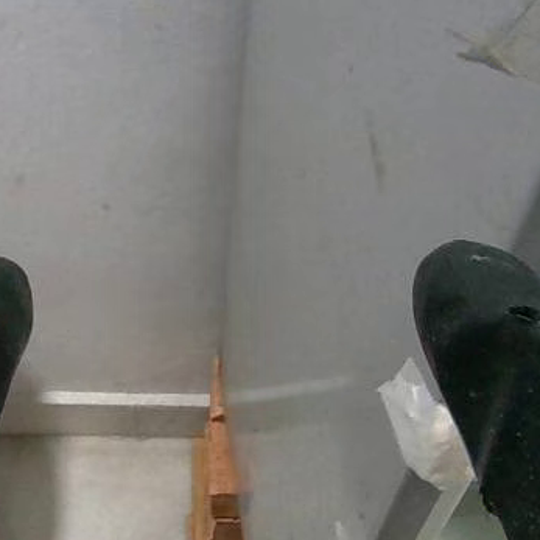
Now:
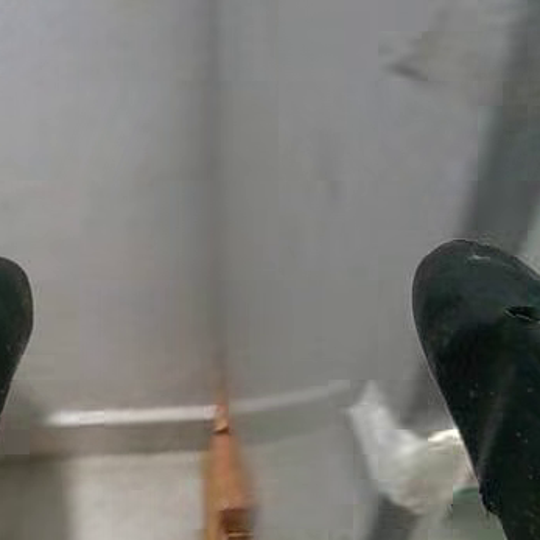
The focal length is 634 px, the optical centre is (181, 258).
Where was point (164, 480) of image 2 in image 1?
[154, 464]
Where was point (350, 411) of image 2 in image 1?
[378, 390]
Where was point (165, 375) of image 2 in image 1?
[163, 361]
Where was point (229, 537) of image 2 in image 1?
[217, 523]
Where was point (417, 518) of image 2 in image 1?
[440, 495]
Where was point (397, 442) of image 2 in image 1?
[431, 418]
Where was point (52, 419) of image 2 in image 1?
[46, 397]
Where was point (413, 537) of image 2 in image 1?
[432, 515]
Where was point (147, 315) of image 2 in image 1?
[150, 299]
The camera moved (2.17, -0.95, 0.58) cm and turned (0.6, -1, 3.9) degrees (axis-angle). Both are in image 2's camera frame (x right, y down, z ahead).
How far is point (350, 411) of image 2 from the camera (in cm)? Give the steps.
Match in image 1: (378, 390)
Lens distortion: small
Corrected for the turn = (378, 390) rotated by (-0.6, 1, -3.9) degrees = (399, 384)
Shift in x = 399 - 350 = 49 px
Pixels from centre = 399 - 181 = 218 px
Depth = (focal length * move right - pixels from centre * move ahead) / shift = (634 * 2.17 - 218 * 0.58) / 49 = (1375.78 - 126.44) / 49 = 1249.34 / 49 = 25.5 cm
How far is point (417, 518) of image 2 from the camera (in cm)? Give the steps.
Match in image 1: (440, 495)
Lens distortion: small
Corrected for the turn = (440, 495) rotated by (-0.6, 1, -3.9) degrees = (470, 486)
Shift in x = 470 - 417 = 53 px
Pixels from centre = 470 - 181 = 289 px
Depth = (focal length * move right - pixels from centre * move ahead) / shift = (634 * 2.17 - 289 * 0.58) / 53 = (1375.78 - 167.62) / 53 = 1208.16 / 53 = 22.8 cm
